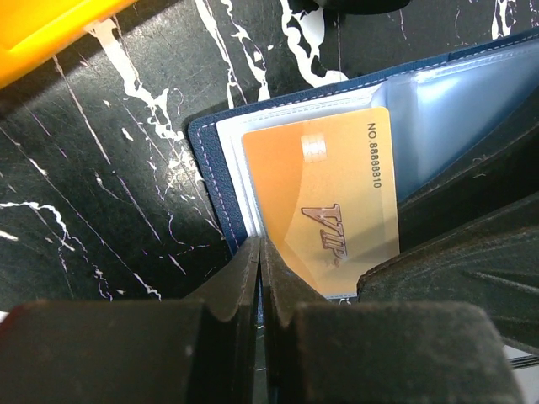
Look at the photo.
Left/right direction to push the yellow bin seen at (38, 29) to the card holder seen at (446, 100): right.
With the thin credit card as the reference, the yellow bin seen at (38, 29) lies to the left in the picture.
toward the thin credit card, the camera-relative depth direction for the yellow bin seen at (38, 29): farther
the depth move for the yellow bin seen at (38, 29) to reach the card holder seen at (446, 100), relative to the camera, is farther
Along the image's vertical axis, the card holder seen at (446, 100) is displaced from the thin credit card in this direction: up.
